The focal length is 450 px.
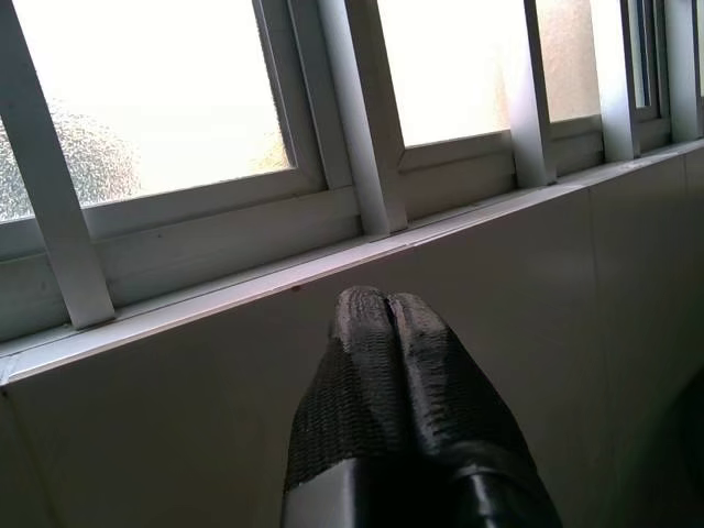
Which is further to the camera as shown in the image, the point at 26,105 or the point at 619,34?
the point at 619,34

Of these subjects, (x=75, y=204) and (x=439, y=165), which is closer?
(x=75, y=204)

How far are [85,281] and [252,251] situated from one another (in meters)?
0.102

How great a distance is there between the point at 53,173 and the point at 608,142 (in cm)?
56.7

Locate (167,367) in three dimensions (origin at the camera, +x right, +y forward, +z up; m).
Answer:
(-0.075, 0.177, -0.043)

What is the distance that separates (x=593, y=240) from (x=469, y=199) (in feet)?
0.356

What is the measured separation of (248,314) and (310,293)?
0.107ft

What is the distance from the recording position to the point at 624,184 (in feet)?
1.291

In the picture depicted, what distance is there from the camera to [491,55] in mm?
433

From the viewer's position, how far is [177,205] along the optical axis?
0.264 meters

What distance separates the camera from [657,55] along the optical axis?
63.8cm

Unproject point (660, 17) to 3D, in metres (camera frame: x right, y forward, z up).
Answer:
(0.438, 0.634, 0.350)

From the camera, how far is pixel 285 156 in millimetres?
318

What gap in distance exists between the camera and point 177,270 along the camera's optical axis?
261mm

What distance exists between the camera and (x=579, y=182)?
15.67 inches

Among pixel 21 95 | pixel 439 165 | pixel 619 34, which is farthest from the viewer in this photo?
pixel 619 34

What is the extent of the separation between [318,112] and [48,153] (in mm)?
171

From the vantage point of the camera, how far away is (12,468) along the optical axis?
0.150m

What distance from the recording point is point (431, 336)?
7.2 cm

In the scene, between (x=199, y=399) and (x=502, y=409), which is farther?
(x=199, y=399)

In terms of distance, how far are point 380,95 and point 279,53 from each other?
0.244ft

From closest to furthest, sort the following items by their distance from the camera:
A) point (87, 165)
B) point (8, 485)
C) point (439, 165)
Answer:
point (8, 485) < point (87, 165) < point (439, 165)

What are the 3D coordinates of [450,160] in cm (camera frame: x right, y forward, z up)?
(8.4, 39.1, 9.0)
